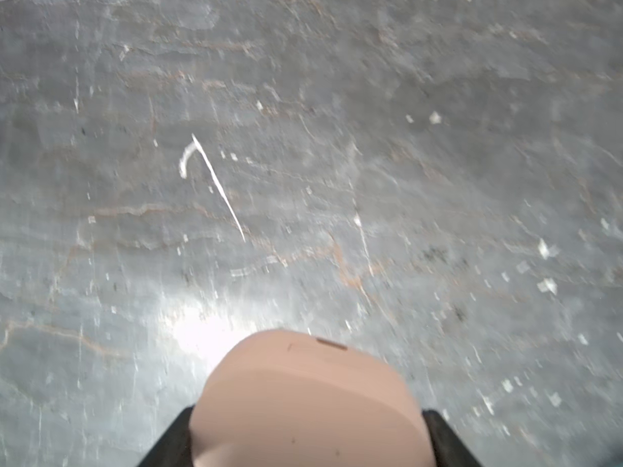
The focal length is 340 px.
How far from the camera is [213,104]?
8.49 inches

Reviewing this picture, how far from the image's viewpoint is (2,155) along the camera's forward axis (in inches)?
8.66

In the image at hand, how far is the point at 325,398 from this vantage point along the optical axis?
77mm

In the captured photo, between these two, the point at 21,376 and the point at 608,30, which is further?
the point at 21,376

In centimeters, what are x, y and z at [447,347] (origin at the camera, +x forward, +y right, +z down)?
(24.2, 9.6, 7.6)

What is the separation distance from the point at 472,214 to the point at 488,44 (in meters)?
0.099

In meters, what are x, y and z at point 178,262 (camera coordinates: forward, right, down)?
(0.231, -0.090, 0.018)

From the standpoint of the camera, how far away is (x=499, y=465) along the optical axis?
257 mm

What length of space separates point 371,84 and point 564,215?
15.3 cm

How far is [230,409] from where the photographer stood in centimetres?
8.0

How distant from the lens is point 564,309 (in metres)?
0.238

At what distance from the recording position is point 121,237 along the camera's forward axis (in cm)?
22.8

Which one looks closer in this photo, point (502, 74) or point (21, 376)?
point (502, 74)

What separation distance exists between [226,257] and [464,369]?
18.4cm

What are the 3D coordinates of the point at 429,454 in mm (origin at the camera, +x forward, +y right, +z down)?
(78, 27, 47)

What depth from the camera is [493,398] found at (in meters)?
0.248

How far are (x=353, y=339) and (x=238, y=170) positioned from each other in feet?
0.441

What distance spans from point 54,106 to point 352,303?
0.228m

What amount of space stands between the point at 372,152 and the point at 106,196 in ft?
0.578

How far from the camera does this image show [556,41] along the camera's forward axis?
0.211 m
